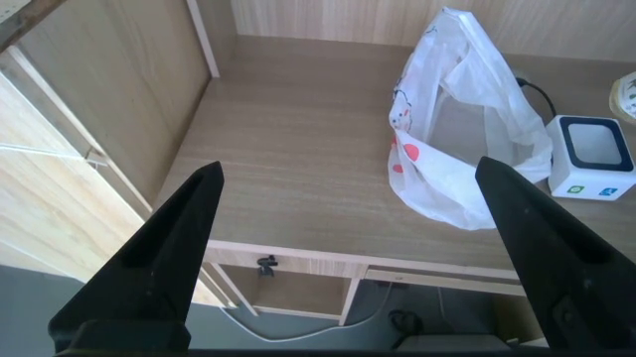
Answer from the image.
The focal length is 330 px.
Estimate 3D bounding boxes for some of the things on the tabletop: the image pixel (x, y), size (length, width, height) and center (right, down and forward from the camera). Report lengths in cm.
1. white plastic bag: [457, 101]; [30.5, 21.8, 12.6]; [21.4, -8.0, 47.3] cm

